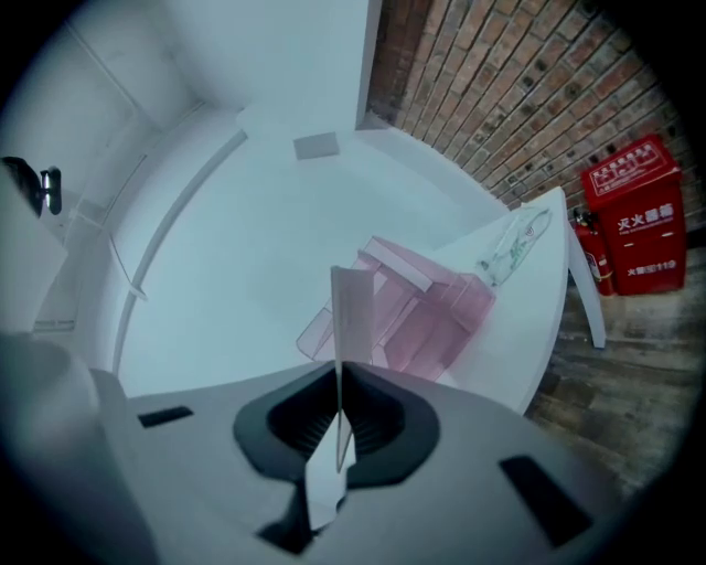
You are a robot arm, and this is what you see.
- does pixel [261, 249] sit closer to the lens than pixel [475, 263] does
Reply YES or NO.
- NO
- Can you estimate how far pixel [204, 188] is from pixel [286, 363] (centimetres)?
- Best guess: 108.5 cm.
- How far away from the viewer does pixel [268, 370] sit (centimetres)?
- About 66.5 cm from the camera.
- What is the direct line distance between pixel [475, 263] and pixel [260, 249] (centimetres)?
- Best guess: 81.7 cm.
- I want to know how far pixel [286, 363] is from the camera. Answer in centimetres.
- Somewhere near 67.2 cm.
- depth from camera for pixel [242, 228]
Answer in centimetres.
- About 71.2 cm.
